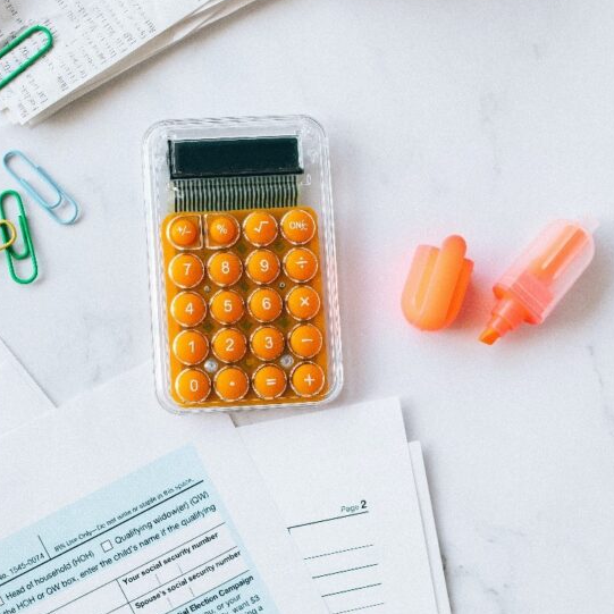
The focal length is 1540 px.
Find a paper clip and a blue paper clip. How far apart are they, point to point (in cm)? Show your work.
Paper clip: pixel (25, 240), depth ≈ 47.5 cm
Blue paper clip: pixel (34, 193), depth ≈ 47.4 cm
Gap in the image plane ≈ 1.5 cm
Depth gap = 47.5 - 47.4 = 0.1 cm
Distance = sqrt(gap in the image plane^2 + depth gap^2) = sqrt(1.5^2 + 0.1^2) = 1.5 cm
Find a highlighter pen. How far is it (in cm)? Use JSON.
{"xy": [539, 277], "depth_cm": 46.6}
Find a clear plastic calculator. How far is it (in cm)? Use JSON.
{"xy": [242, 262], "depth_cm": 47.1}
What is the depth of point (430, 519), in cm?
47.8
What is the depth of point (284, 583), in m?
0.475
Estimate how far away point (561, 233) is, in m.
0.469
